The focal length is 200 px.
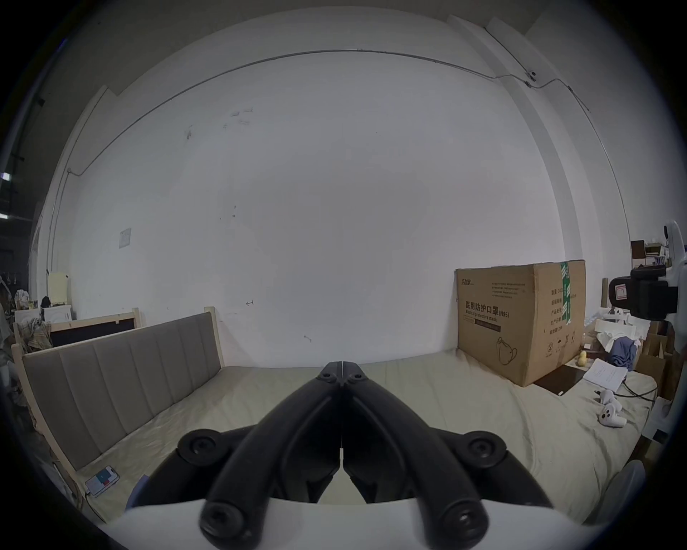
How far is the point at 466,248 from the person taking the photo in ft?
3.79

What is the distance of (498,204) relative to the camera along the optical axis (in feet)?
3.80

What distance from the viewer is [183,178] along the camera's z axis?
1127 millimetres

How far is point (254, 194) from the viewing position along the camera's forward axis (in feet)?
3.74

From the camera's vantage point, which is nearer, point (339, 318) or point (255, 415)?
point (255, 415)

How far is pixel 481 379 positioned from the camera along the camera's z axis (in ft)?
2.27

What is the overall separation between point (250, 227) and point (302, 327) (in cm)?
68.2

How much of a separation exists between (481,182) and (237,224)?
1.70 metres

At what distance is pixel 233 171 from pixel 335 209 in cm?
77.2

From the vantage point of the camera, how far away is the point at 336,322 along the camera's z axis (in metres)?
1.14

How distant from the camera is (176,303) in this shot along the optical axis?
111.1cm

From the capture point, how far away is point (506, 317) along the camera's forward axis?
0.69 meters

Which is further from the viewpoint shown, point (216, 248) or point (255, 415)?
point (216, 248)

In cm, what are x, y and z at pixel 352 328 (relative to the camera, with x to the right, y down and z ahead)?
(4.8, 30.1, 113.9)

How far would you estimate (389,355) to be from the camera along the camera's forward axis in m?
1.14

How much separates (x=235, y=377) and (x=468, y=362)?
1.26 m

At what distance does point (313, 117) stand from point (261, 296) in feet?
4.17

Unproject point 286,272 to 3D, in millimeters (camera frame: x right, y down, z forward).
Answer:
(-327, -20, 1138)

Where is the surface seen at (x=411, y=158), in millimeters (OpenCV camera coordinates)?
(446, -779, 1156)

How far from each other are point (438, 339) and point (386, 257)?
24.12 inches

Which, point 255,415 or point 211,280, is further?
point 211,280
